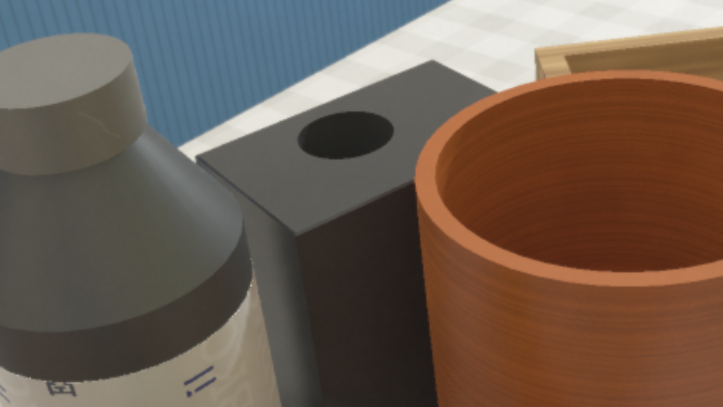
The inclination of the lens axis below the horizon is 32 deg.
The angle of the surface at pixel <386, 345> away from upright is 0 deg.
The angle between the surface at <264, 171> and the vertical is 90 deg.
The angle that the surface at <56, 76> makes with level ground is 0 deg.
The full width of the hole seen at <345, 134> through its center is 0.023 metres.
